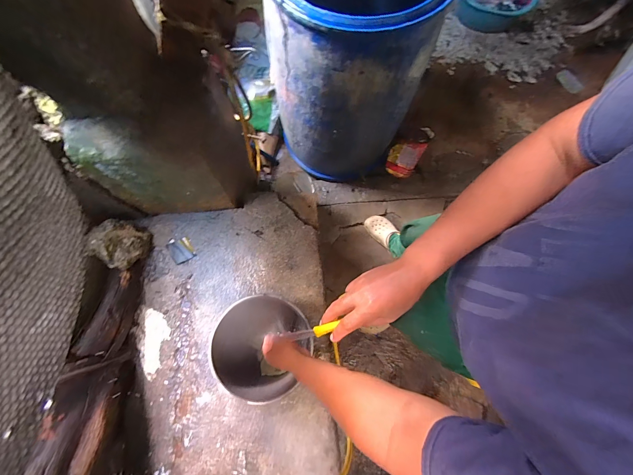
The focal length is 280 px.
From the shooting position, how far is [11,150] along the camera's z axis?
345 millimetres

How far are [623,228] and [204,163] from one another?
0.720 metres

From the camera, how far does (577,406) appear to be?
211mm

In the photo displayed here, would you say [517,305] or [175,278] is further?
[175,278]

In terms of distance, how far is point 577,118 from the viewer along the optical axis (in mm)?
327

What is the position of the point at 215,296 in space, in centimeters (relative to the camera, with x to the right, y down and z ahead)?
(-31.1, 18.1, 88.0)

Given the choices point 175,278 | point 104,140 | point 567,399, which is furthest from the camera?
point 175,278

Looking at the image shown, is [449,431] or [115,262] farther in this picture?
[115,262]

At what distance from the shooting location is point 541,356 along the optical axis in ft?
0.839

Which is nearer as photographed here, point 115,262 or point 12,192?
point 12,192

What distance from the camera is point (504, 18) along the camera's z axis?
1.713 m

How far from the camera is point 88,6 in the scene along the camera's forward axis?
0.433 m

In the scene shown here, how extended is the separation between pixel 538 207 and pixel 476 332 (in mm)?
181

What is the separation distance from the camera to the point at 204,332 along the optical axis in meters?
0.860

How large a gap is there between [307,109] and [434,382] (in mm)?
1302

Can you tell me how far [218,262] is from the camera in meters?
0.905

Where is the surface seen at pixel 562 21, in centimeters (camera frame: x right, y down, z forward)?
(159.5, -139.7, 184.8)

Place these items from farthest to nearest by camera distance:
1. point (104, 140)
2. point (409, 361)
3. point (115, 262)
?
point (409, 361) → point (115, 262) → point (104, 140)

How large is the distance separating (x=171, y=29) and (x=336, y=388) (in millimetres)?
687

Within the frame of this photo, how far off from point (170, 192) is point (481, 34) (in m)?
2.133

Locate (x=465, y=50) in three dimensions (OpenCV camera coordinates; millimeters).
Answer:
(923, -1159, 1769)

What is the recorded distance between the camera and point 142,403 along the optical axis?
0.819 metres

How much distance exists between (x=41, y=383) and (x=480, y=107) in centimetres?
210.0
